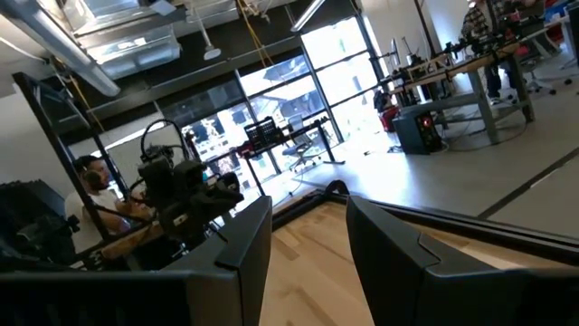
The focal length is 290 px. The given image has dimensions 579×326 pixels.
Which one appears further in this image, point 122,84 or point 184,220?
point 122,84

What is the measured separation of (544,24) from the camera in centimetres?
318.6

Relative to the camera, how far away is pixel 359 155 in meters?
4.925

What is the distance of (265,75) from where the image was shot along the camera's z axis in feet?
16.424

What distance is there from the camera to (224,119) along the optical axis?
487.6 cm

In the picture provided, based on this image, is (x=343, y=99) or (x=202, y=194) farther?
(x=343, y=99)

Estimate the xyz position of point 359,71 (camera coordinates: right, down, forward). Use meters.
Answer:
(1.289, -1.665, 5.314)

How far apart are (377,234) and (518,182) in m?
2.701

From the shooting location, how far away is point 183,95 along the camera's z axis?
474.9 centimetres

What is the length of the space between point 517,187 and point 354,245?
260.9cm

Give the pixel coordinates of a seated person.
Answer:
(90, 181)

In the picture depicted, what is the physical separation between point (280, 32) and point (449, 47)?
2775 millimetres

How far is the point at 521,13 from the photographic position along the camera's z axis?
3.138 metres

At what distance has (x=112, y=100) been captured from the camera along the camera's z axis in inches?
175.93

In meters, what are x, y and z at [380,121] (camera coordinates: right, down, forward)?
(1.683, -0.760, 5.381)

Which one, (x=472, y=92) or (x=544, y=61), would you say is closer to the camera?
(x=472, y=92)

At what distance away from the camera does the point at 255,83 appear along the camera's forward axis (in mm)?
4976

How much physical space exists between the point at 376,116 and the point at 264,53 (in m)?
2.286
